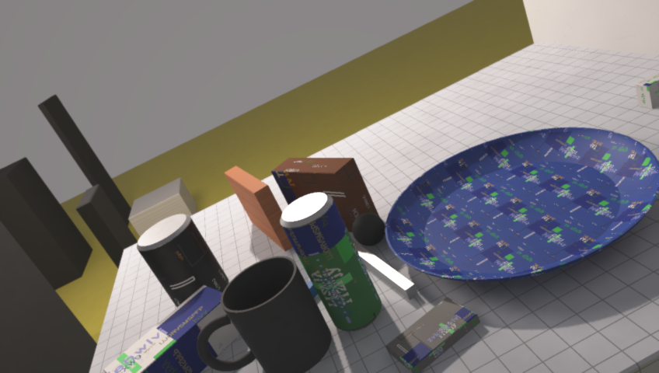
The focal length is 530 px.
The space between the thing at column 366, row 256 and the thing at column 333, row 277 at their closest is 2.0 cm.
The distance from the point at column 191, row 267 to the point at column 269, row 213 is 12.0 cm.
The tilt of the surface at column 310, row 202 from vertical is 90°.
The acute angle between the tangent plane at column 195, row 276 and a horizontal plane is 90°.
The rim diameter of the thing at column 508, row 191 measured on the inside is 27.5 cm.
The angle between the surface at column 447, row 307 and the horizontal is 0°.
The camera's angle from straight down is 67°.
